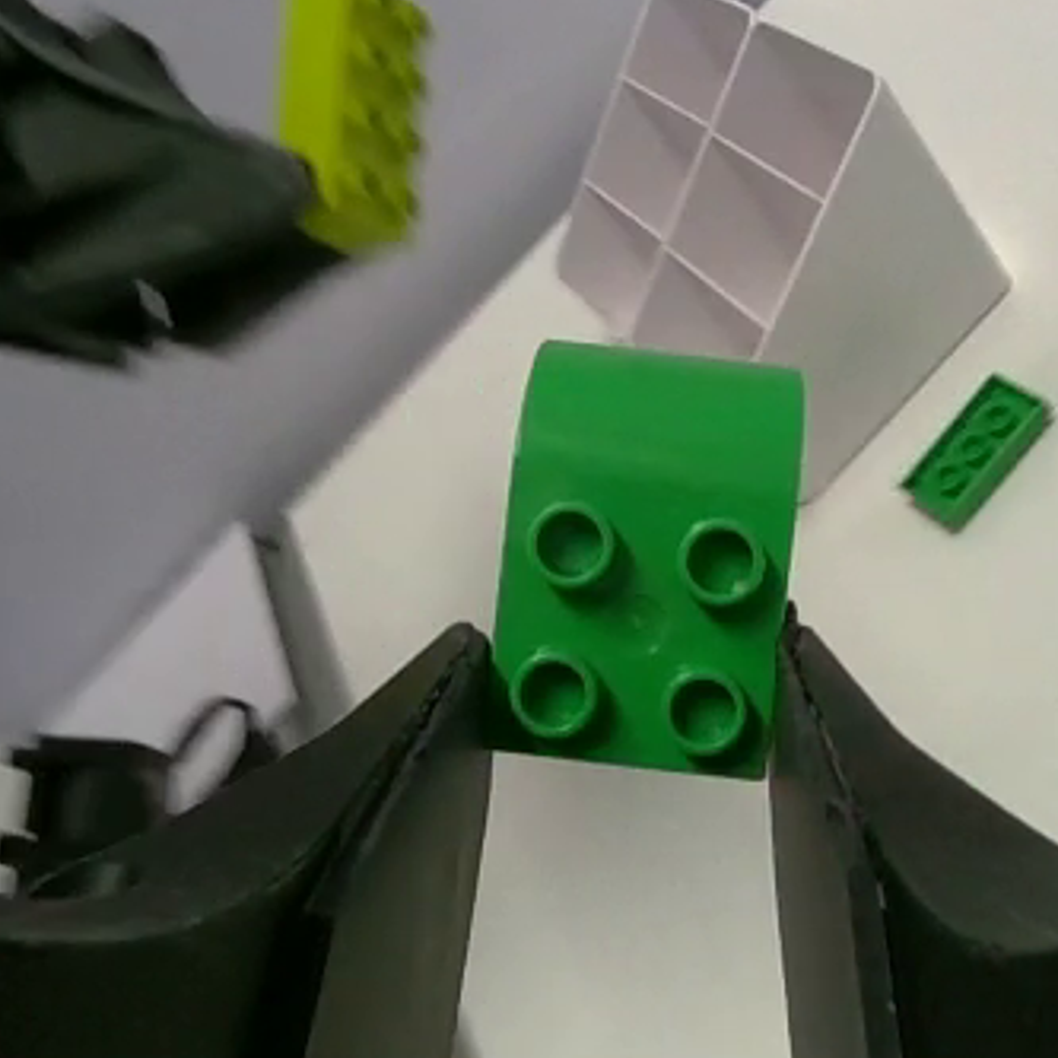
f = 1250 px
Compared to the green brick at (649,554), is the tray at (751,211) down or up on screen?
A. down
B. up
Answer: B
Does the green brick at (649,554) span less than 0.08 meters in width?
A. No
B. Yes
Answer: B
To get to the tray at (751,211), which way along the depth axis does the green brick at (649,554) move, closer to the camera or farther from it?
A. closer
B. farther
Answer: B
